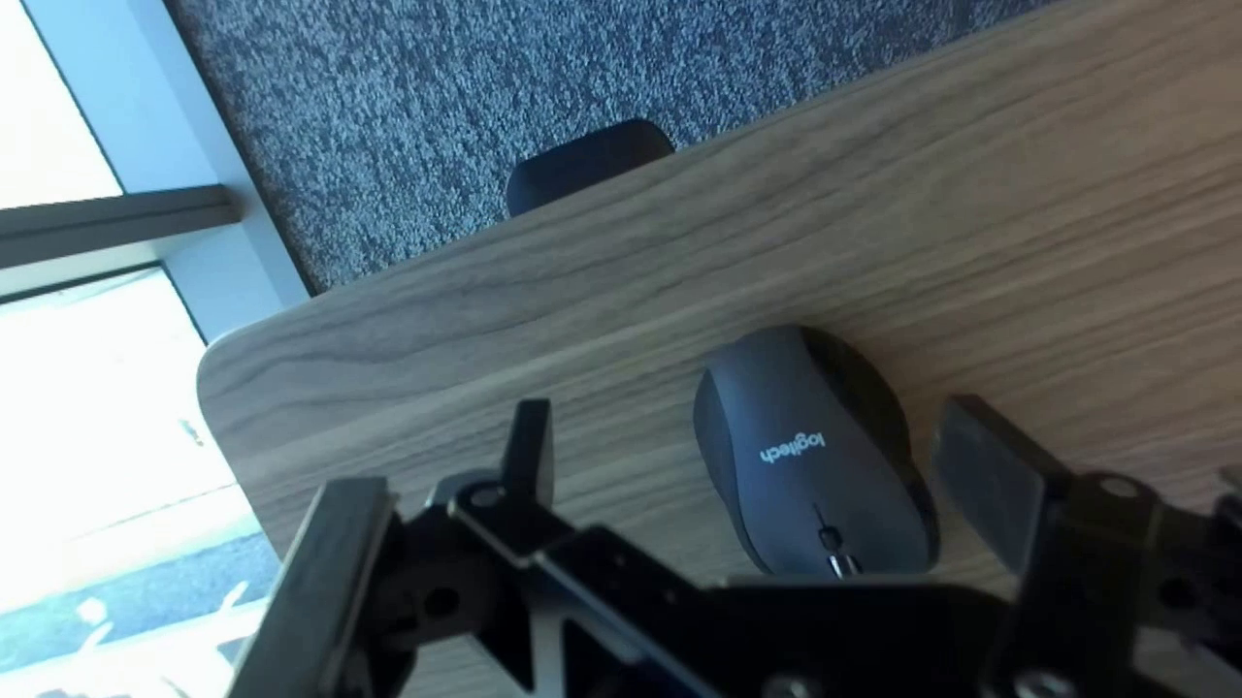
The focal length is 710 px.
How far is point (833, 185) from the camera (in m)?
0.236
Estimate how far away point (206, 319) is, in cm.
111.5
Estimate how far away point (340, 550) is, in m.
0.100
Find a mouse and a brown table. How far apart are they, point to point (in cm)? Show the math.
Mouse: at (796, 465), depth: about 22.6 cm
Brown table: at (1067, 223), depth: about 22.7 cm
Gap across the image: about 11.6 cm
Depth gap = 22.7 - 22.6 = 0.1 cm
Straight-line distance = sqrt(gap across the image^2 + depth gap^2) = sqrt(11.6^2 + 0.1^2) = 11.6 cm
